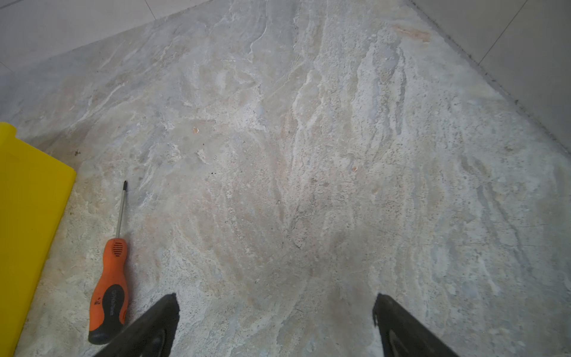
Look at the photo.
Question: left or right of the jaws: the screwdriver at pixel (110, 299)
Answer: Left, judging by the image.

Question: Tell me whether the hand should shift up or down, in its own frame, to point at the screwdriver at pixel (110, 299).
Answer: Move the gripper down.

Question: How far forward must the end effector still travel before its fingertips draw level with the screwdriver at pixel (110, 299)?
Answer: 5.0 cm more.

